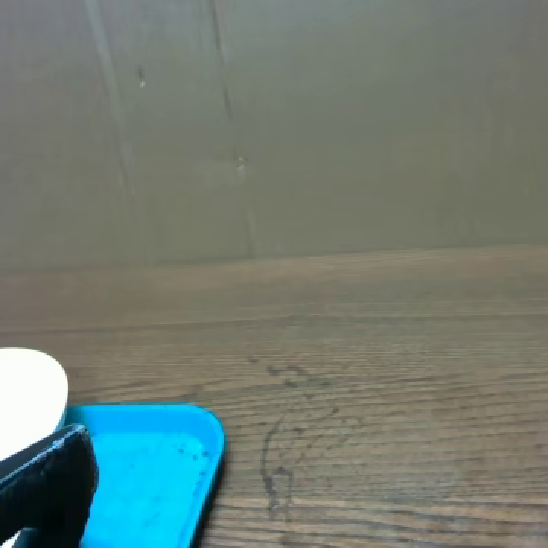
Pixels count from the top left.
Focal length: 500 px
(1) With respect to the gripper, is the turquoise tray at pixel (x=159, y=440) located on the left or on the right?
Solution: left
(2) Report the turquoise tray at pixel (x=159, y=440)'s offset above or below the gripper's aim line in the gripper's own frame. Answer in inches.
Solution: 7.3 down
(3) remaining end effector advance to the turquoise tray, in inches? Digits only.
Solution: 7.9
